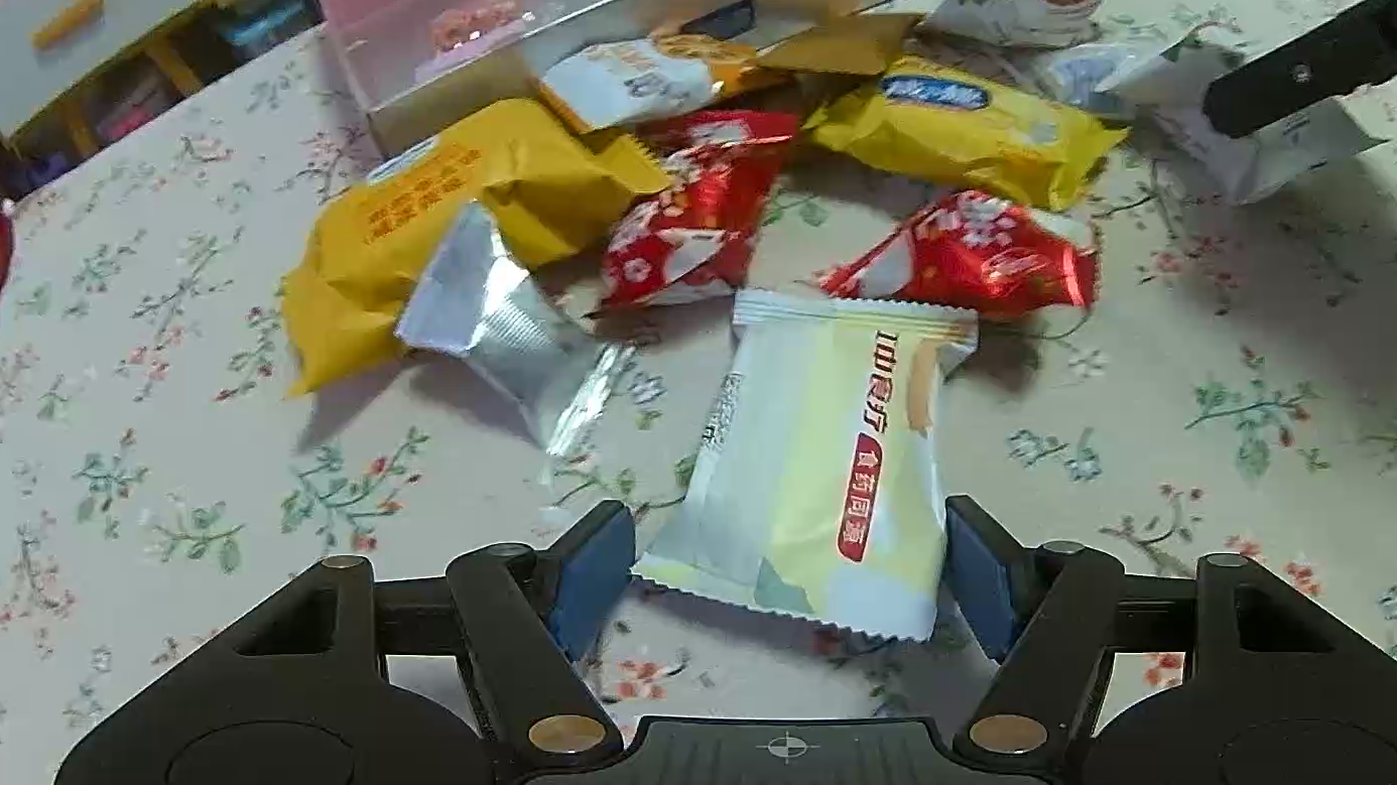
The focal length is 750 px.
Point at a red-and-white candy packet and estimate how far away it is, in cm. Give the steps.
Position in the image: (981, 253)
Opposite edges: (954, 307), (969, 190)
Size in pixels = sqrt((969 - 954)**2 + (307 - 190)**2) = 118 px
Real size ~ 2.9 cm
Depth = focal length * real size / size in pixels = 750 * 2.9 / 118 = 18.4 cm
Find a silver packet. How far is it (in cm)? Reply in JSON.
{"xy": [477, 307], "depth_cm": 17.0}
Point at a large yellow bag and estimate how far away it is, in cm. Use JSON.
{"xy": [555, 189], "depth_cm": 18.6}
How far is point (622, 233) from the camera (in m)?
0.190
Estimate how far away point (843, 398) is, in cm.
16.1
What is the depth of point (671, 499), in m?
0.171
